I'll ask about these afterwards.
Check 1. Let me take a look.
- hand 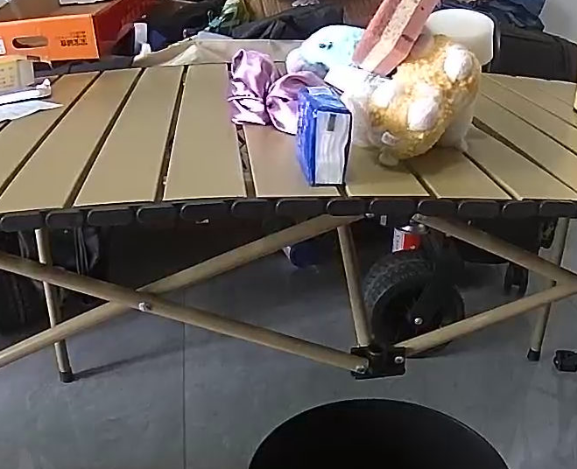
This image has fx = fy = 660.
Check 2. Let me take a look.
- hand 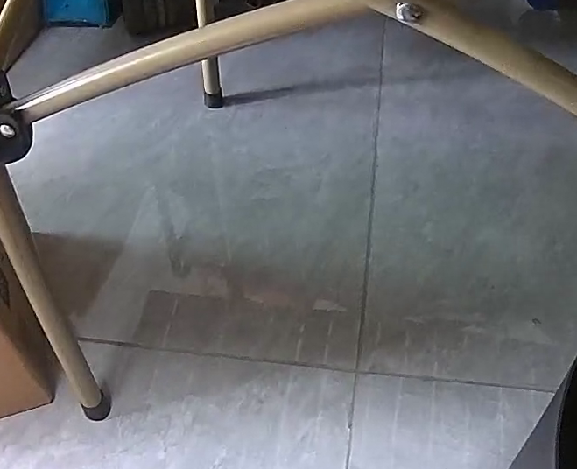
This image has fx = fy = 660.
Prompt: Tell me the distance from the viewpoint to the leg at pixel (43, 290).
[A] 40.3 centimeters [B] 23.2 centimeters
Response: [A] 40.3 centimeters

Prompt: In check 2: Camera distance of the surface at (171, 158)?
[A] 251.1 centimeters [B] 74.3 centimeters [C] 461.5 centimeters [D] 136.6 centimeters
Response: [B] 74.3 centimeters

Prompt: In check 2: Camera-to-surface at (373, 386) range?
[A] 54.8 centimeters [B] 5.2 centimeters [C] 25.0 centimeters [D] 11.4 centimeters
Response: [A] 54.8 centimeters

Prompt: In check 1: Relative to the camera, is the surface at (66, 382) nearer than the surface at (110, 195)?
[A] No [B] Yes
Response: [A] No

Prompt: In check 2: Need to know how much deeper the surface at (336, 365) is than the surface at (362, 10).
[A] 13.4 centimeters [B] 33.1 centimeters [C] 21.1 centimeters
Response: [B] 33.1 centimeters

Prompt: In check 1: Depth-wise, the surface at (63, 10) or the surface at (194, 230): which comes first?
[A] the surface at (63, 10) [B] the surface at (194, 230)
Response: [A] the surface at (63, 10)

